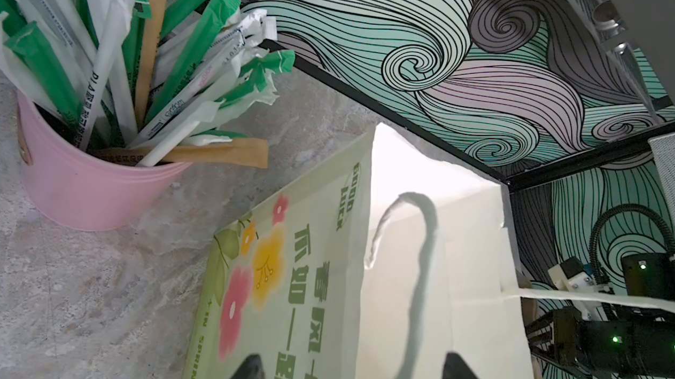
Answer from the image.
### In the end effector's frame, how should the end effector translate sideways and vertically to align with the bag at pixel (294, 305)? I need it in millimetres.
Move the gripper 33mm left and 69mm down.

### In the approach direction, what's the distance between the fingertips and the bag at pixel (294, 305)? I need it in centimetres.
8.2cm forward.

